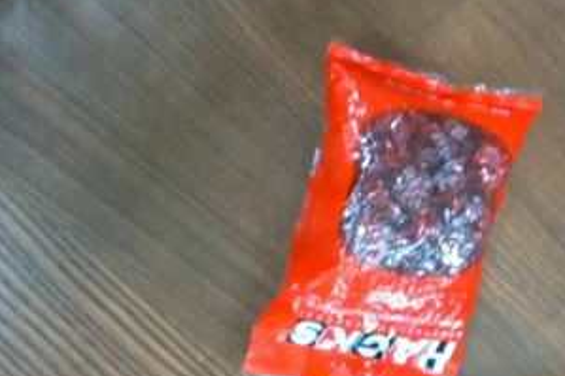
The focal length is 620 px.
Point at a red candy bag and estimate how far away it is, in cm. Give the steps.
Location: (358, 333)
Edge pixels: (302, 211), (481, 259)
Span in pixels = sqrt((481 - 302)^2 + (259 - 211)^2) = 185 px
Actual span: about 9.0 cm
Depth = focal length * actual span / span in pixels = 620 * 9.0 / 185 = 30.2 cm
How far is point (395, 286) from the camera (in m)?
0.290
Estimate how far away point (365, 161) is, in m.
0.272
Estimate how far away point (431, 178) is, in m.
0.281
